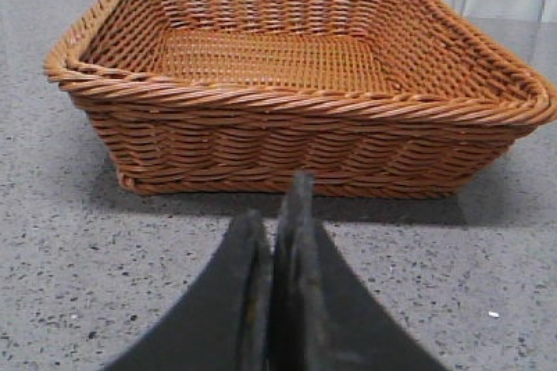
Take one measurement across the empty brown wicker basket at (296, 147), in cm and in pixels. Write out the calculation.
Actual span: about 23.9 cm
Edges: (44, 73), (549, 81)
Span in pixels = sqrt((549 - 44)^2 + (81 - 73)^2) = 505 px
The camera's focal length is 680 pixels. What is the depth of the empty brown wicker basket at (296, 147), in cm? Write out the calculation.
Depth = focal length * actual span / span in pixels = 680 * 23.9 / 505 = 32.2 cm
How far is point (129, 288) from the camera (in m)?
0.27
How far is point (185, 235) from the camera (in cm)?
30.3
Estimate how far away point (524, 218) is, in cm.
34.5
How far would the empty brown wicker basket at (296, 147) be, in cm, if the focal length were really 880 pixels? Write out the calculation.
Depth = focal length * actual span / span in pixels = 880 * 23.9 / 505 = 41.6 cm
